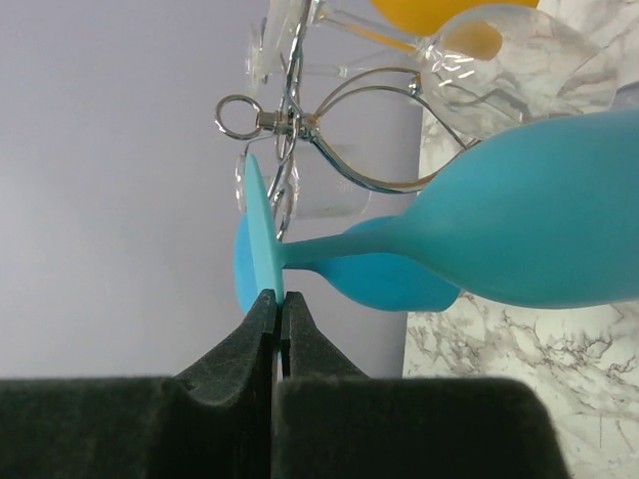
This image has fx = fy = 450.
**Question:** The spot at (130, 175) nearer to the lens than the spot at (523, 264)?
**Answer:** no

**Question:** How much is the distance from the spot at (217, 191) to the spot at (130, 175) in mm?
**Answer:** about 139 millimeters

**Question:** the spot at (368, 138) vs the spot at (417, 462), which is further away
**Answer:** the spot at (368, 138)

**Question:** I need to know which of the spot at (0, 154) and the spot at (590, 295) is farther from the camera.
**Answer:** the spot at (0, 154)

